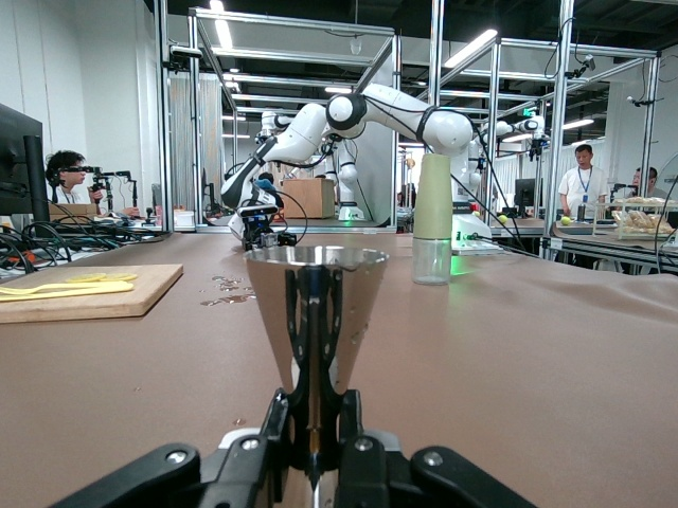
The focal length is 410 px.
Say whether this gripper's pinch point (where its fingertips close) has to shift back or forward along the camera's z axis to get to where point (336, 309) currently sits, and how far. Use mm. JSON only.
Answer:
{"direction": "back", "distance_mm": 47}

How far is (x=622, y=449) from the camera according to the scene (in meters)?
0.245

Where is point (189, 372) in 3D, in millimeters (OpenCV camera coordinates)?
(-132, 98, 352)

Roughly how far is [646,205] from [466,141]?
117.9 centimetres

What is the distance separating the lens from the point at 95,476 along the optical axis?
8.49 inches

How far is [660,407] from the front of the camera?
296mm

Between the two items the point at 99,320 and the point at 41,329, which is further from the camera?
the point at 99,320

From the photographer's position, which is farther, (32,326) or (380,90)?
(380,90)

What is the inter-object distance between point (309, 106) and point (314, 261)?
3.885ft

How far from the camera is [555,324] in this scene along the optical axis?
50.6cm

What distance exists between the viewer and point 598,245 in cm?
168.0

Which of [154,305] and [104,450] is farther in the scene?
[154,305]

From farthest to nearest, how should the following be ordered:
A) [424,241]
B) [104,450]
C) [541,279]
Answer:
1. [541,279]
2. [424,241]
3. [104,450]

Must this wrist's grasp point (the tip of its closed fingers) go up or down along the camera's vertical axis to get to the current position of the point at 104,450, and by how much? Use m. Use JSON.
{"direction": "down", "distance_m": 0.051}

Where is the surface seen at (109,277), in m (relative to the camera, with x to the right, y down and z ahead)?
(-0.375, 0.031, 0.657)

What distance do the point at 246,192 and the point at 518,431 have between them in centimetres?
111.1

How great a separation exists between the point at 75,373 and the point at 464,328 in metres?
0.395

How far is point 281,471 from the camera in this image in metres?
0.130

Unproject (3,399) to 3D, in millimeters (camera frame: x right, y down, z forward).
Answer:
(-248, 103, 298)

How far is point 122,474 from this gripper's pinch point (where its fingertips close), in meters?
0.077

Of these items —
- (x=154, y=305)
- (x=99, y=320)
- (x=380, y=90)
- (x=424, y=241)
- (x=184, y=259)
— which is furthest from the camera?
(x=380, y=90)

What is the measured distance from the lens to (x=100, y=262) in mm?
957

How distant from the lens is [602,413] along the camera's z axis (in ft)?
0.942

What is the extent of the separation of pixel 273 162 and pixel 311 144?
0.132 meters

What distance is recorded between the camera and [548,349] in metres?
0.416

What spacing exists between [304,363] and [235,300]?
51.3 centimetres

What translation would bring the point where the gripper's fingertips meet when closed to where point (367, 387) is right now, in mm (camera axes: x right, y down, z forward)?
(30, 41, 162)
